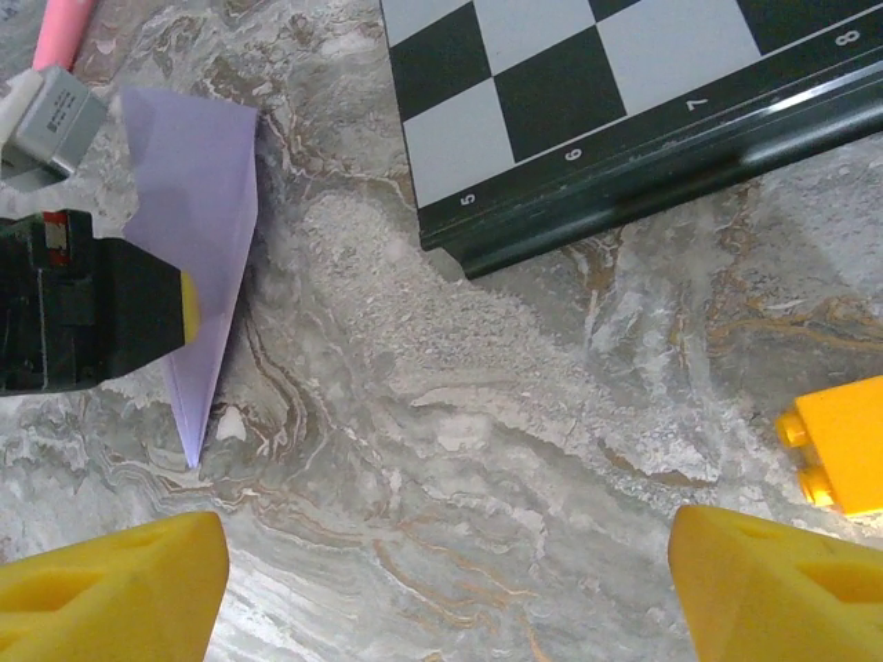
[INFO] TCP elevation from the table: 115 mm
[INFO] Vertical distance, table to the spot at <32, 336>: 105 mm
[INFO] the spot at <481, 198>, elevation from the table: 41 mm
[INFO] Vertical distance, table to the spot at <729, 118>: 41 mm
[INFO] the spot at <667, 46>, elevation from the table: 41 mm
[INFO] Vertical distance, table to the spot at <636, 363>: 0 mm
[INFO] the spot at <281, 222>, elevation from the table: 0 mm
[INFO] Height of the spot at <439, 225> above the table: 41 mm
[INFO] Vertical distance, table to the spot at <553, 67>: 41 mm
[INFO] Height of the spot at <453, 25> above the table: 41 mm
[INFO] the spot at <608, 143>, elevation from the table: 41 mm
